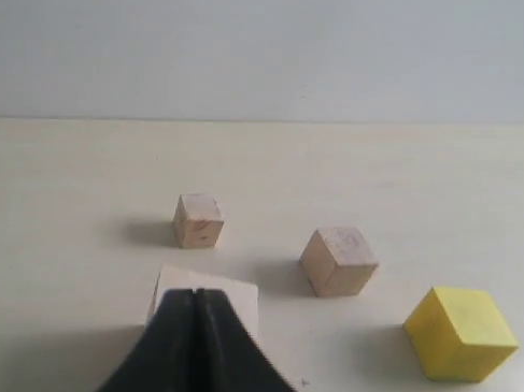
* **distance camera to the tiny wood cube at pixel (338, 260):** 51.5 cm
* **width of the yellow cube at pixel (462, 337):** 8.3 cm
* **object width the tiny wood cube at pixel (338, 260):** 6.7 cm
